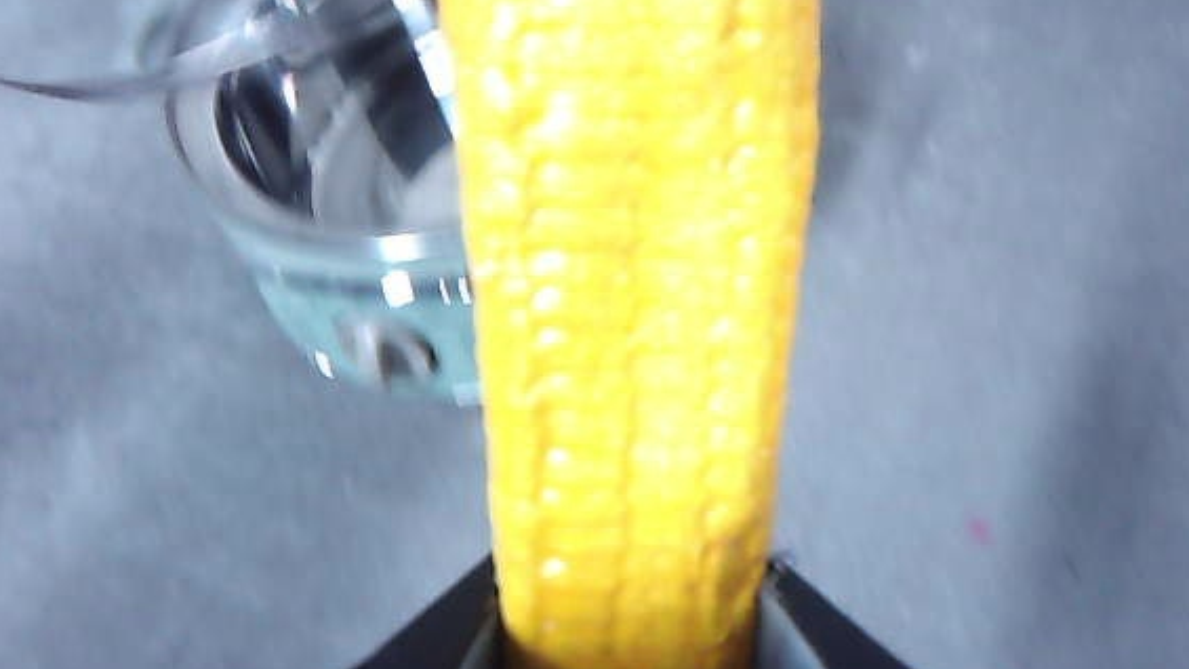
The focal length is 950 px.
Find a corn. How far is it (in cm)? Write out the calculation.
Position in the image: (632, 308)
Edge pixels: (482, 384), (786, 384)
Size in the image = 786 − 482 = 304 px
Actual size ≈ 3.1 cm
Depth = focal length × actual size / size in the image = 950 × 3.1 / 304 = 9.7 cm
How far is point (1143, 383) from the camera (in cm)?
41.5
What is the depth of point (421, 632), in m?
0.096
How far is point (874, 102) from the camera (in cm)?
51.3
